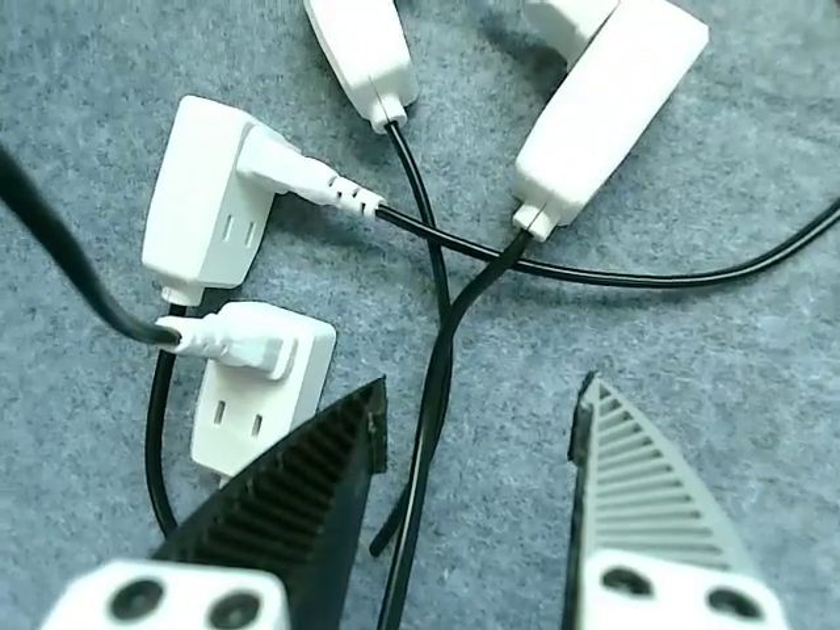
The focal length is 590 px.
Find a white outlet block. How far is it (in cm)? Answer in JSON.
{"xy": [246, 412], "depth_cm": 16.3}
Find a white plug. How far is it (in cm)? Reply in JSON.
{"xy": [628, 71], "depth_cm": 12.7}
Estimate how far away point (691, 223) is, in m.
0.152
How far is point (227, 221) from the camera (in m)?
0.161
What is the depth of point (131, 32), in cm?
19.2
